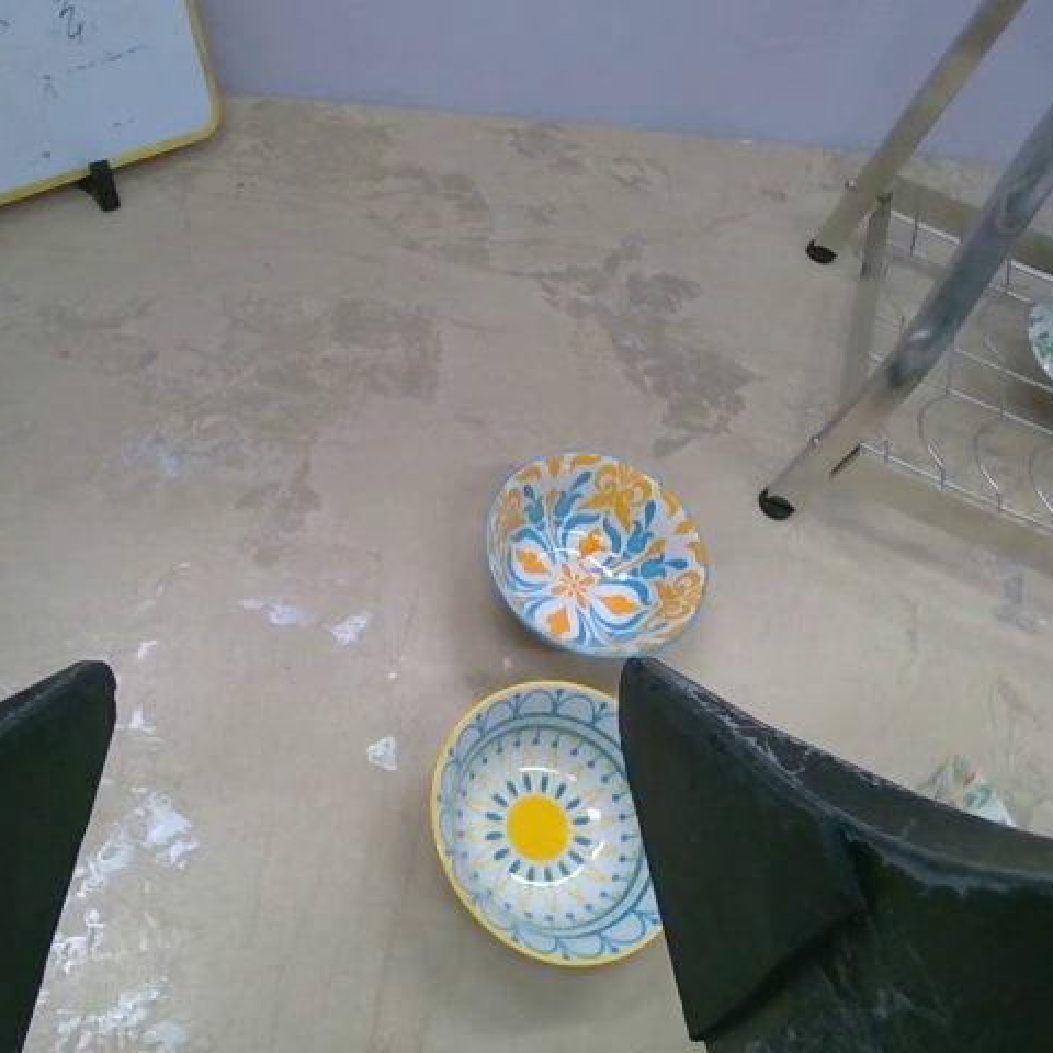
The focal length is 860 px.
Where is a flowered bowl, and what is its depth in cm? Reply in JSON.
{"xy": [593, 547], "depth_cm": 49.8}
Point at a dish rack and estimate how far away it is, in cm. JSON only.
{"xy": [955, 428], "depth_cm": 61.0}
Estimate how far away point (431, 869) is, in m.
0.410
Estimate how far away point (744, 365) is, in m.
0.606
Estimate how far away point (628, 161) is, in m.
0.699
